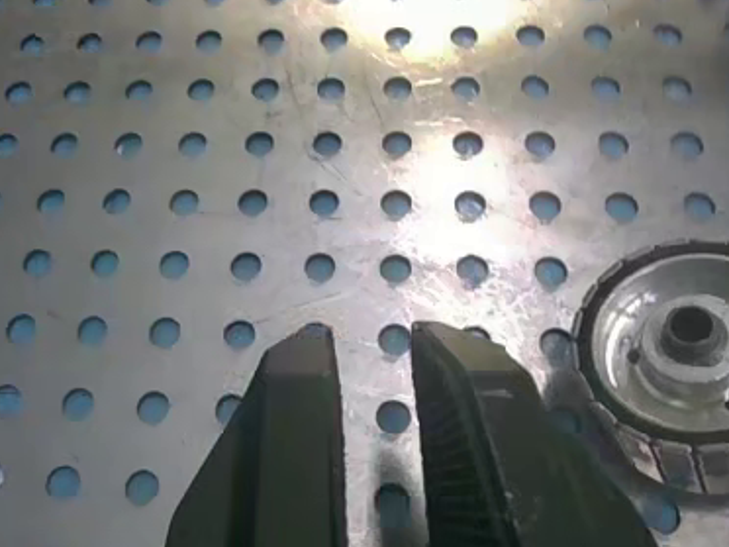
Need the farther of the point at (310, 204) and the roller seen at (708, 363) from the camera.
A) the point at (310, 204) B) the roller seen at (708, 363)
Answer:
A
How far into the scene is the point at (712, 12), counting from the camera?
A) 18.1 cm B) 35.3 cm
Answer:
A
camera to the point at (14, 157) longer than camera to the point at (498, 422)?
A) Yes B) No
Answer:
A
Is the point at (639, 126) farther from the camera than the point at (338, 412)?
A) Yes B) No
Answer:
A
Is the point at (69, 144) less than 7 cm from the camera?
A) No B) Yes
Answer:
A
